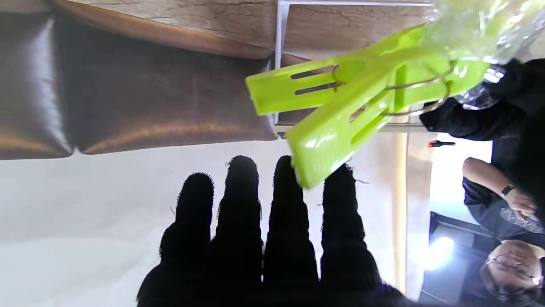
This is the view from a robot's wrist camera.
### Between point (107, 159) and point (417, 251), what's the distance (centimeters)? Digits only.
128.0

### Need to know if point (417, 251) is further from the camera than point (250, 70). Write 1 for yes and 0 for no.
1

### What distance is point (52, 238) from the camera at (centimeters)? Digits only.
31.1

